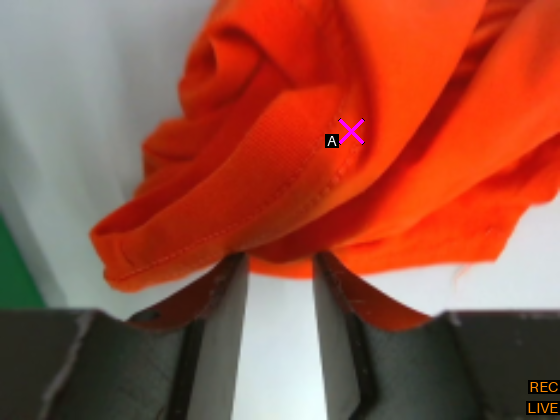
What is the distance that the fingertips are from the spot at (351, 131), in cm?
6.7 cm
